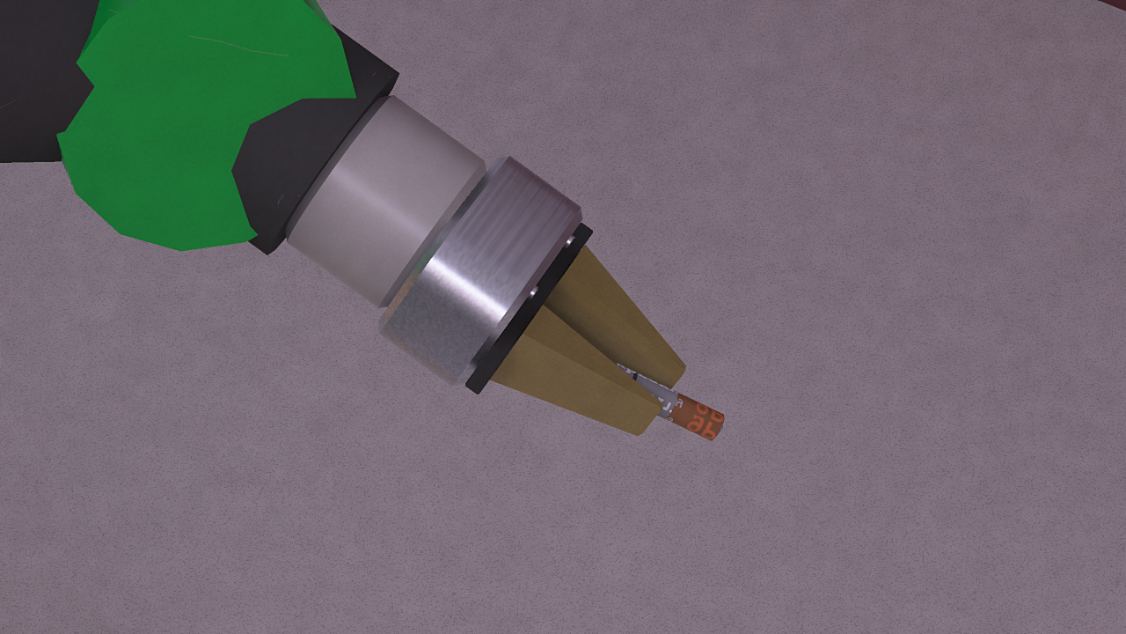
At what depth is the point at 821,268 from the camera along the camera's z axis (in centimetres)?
291.4

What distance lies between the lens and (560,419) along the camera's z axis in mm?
2677

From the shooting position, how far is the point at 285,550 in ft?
8.196

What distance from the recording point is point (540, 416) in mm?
2679

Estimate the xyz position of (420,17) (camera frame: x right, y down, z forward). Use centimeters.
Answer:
(-14.9, -31.3, 335.1)

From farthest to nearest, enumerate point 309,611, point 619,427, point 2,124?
point 309,611 > point 619,427 > point 2,124

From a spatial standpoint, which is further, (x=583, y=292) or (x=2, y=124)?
(x=583, y=292)

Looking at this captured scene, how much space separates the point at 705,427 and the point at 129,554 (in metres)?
1.420

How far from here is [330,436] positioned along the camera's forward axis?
2.643 meters

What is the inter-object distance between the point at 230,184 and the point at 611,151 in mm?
2013

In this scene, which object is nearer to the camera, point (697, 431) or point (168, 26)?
point (168, 26)

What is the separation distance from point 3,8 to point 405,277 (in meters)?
0.167

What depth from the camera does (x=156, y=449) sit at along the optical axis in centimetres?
261.7

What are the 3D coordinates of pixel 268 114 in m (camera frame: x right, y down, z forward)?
(-0.100, -0.069, 1.088)

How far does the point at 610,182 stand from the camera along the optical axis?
3.045m

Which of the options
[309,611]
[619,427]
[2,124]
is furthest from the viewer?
[309,611]

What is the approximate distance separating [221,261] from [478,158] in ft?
5.871

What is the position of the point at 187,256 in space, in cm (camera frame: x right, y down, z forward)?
(-33.9, -5.4, 289.5)

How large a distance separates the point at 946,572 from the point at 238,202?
4.849ft

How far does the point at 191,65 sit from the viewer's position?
1069mm

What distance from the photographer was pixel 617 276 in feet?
9.481

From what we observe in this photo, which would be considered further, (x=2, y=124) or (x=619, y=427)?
(x=619, y=427)

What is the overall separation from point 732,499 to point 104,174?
154.2 cm
